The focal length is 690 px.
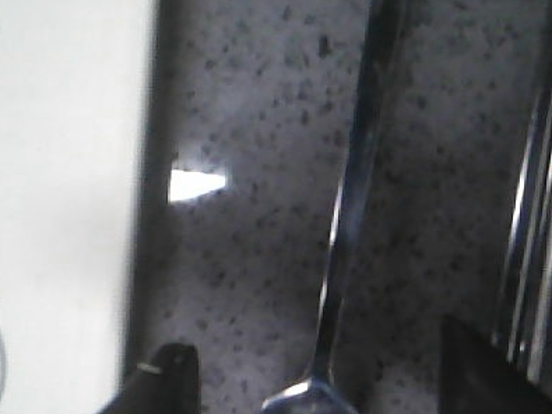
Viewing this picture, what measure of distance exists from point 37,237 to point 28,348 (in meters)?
0.028

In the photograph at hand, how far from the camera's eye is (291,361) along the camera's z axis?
0.168 m

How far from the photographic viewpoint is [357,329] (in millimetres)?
165

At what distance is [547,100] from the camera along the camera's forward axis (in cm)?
15.0

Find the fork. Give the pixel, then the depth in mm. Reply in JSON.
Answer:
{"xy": [343, 246], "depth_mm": 161}

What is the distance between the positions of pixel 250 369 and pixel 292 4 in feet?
0.285

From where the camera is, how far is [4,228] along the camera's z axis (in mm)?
167

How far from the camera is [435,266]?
0.525 ft

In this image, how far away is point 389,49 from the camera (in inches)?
5.93

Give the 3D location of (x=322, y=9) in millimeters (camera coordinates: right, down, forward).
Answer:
(10, -43, 151)

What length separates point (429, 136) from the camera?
0.506 feet

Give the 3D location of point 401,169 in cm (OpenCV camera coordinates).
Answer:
(2.9, -0.8, 15.6)

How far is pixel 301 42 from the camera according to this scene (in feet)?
0.501

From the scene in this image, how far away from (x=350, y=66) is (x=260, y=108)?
2.2 centimetres
